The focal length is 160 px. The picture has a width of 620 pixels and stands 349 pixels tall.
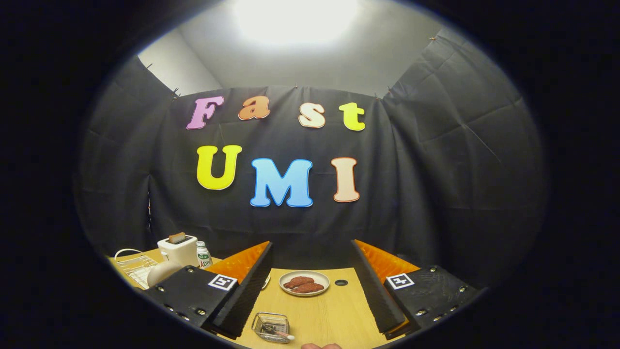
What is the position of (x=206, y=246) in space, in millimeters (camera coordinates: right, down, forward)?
(-672, 471, 734)

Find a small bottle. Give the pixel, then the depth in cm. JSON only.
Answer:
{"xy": [203, 255], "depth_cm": 42.6}

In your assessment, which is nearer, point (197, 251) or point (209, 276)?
point (209, 276)

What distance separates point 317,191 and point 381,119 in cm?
75.7

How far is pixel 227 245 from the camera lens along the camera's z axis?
0.764 meters

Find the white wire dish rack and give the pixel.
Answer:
[135,269]

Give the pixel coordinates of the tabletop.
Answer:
(329, 315)

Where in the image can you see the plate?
[162, 272]

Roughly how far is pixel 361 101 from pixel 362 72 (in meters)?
0.947

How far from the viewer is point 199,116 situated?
0.829m

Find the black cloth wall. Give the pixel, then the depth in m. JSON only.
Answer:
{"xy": [436, 194], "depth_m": 0.639}

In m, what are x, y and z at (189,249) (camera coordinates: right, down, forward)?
(-0.528, 0.331, 0.445)

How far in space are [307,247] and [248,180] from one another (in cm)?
55.4

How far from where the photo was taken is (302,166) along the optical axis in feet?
2.975

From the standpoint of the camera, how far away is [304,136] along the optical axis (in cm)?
93.8

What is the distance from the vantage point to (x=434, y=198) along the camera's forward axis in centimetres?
65.5

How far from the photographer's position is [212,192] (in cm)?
79.6

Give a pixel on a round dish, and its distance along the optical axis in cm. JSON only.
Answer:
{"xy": [304, 282], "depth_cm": 50.6}

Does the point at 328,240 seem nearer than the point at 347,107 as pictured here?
Yes

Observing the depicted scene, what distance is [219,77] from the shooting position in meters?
1.540

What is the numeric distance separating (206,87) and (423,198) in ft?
8.848

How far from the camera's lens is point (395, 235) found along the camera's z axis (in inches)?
33.55

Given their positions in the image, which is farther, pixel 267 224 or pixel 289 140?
pixel 289 140
